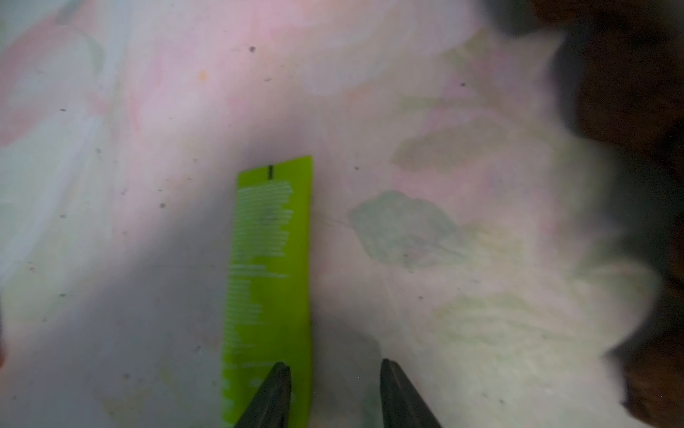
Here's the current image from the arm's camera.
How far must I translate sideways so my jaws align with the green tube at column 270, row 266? From here, 2.7 cm to the left.
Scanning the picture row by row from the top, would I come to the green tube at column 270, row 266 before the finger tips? Yes.
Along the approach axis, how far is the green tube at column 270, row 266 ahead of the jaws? Something like 1.8 cm.
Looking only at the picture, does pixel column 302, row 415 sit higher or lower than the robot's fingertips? In the picture, pixel column 302, row 415 appears lower than the robot's fingertips.
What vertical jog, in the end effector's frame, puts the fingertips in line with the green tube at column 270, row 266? Just 2.9 cm up.
